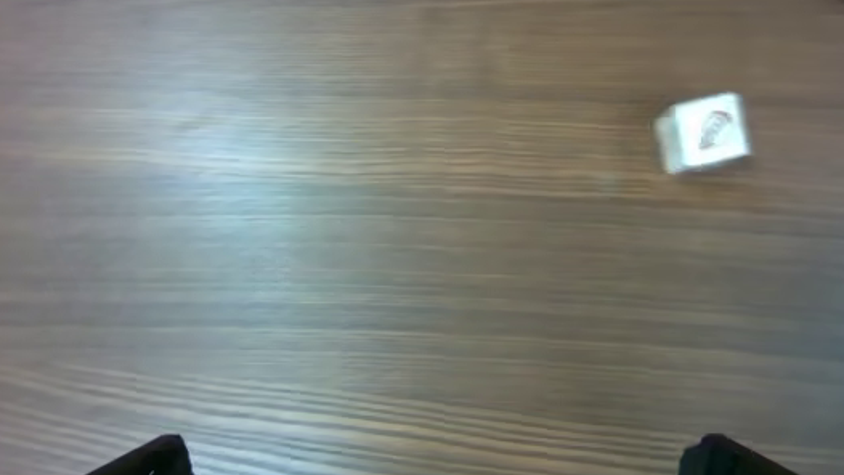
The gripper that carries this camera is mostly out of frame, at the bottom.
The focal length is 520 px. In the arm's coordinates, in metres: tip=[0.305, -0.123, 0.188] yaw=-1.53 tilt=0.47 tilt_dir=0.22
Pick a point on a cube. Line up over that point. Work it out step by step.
Cube: pixel (698, 127)
Where the gripper would land: (476, 341)
Error right in the image ~ 0.110 m
Error up in the image ~ 0.111 m
Image right, in the arm's axes = (cos(yaw), sin(yaw)) = (cos(-1.53), sin(-1.53)) = (0.041, -0.999)
Image up, in the arm's axes = (-sin(yaw), cos(yaw)) = (0.999, 0.041)
Move = error right * image right + error up * image up = 0.110 * (0.041, -0.999) + 0.111 * (0.999, 0.041) = (0.115, -0.105) m
Goal = tip + move = (0.305, -0.123) + (0.115, -0.105) = (0.420, -0.228) m
Distance to move = sqrt(0.115**2 + (-0.105)**2) = 0.156 m
Already lined up (within 0.02 m)? 0.156 >= 0.02, so no
